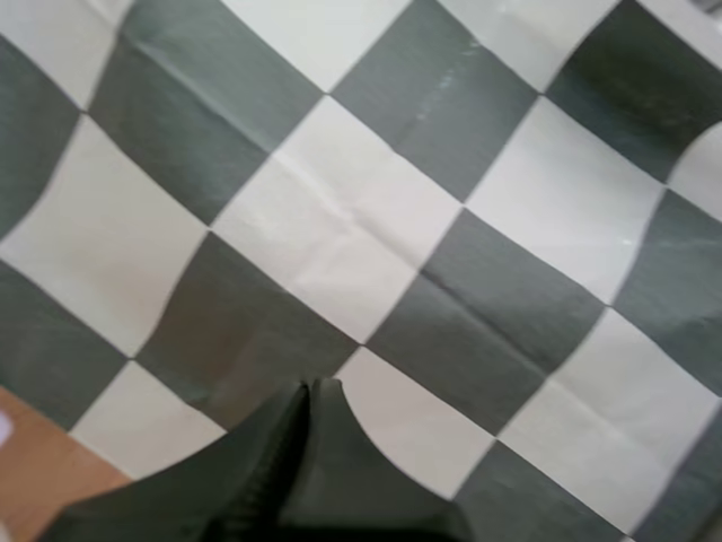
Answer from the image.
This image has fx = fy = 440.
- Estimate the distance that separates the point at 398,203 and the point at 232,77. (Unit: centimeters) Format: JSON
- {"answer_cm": 16.9}
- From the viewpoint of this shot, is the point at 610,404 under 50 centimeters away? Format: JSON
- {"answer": true}
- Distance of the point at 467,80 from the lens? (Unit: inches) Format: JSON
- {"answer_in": 15.4}
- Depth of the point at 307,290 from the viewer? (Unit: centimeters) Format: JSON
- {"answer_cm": 36.2}
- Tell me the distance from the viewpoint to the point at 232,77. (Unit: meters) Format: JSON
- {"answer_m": 0.351}
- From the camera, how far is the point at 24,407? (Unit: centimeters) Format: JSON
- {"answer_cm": 37.7}
